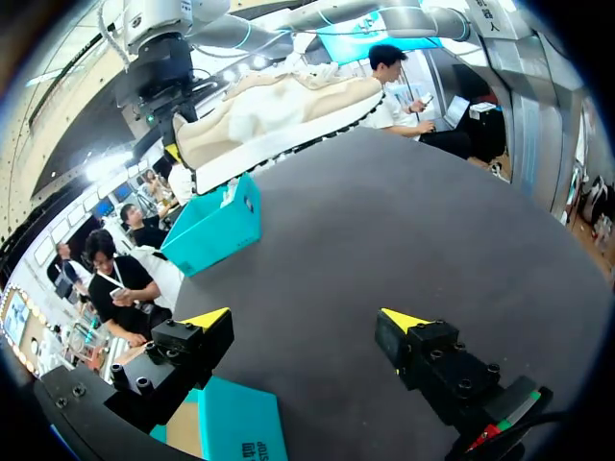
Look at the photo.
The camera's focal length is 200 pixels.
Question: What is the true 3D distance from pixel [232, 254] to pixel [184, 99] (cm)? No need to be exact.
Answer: 46 cm

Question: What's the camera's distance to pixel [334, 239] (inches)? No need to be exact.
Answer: 17 in

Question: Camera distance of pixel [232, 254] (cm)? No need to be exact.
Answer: 57 cm

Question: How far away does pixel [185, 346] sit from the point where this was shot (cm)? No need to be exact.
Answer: 6 cm

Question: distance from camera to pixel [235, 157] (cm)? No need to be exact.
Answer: 21 cm

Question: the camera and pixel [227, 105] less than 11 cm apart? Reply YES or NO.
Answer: NO

